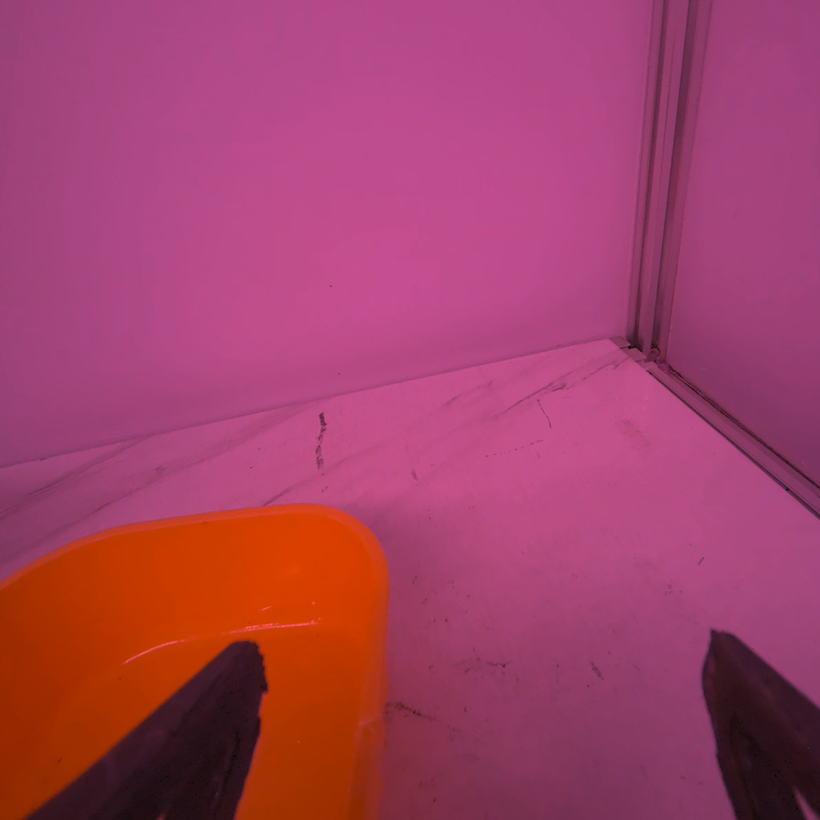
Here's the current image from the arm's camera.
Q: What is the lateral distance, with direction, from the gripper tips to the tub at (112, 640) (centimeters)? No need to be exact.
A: 16 centimeters to the left
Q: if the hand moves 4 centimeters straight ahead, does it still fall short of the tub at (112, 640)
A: Yep
